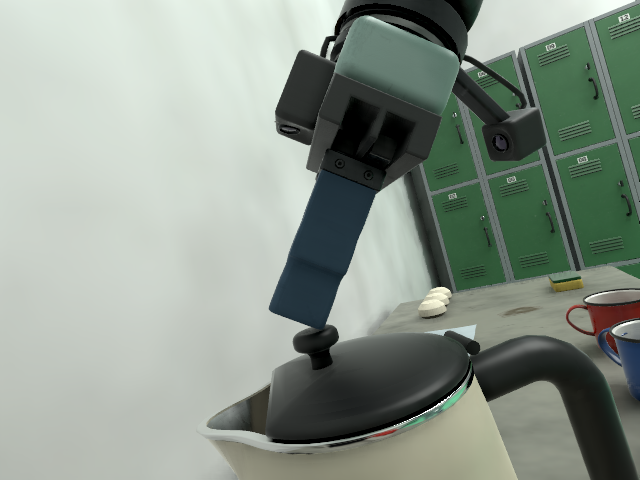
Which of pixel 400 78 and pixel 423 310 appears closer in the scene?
pixel 400 78

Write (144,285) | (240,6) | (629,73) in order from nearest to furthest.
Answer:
(144,285) < (240,6) < (629,73)

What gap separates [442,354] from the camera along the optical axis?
17.8 cm

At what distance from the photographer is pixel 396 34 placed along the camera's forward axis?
158 mm

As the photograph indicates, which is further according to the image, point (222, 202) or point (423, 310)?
point (423, 310)

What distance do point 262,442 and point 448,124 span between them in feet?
7.222

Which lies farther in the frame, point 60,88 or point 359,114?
point 60,88

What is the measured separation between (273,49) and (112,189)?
0.724 meters

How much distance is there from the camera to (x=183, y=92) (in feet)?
2.108

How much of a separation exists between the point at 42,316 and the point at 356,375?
1.128ft

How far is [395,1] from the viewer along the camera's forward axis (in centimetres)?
17.4

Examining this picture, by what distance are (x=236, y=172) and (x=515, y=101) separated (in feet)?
5.900

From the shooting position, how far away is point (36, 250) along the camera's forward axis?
0.378m

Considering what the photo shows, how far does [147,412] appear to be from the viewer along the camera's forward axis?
1.450 feet

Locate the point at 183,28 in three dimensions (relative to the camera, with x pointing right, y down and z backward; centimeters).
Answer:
(-24.3, -37.7, -68.7)

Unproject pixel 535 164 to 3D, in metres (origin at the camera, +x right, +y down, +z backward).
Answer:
(1.096, -0.384, -1.960)

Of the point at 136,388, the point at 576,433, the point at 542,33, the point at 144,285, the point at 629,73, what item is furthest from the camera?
the point at 542,33

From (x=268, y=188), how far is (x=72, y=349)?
1.660ft

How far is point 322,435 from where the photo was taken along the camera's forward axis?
143 millimetres

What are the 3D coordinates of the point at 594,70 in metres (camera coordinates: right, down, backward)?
(1.305, -0.806, -1.833)

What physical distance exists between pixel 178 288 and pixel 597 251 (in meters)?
2.059

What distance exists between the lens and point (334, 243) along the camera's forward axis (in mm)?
185

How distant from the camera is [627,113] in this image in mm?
1797
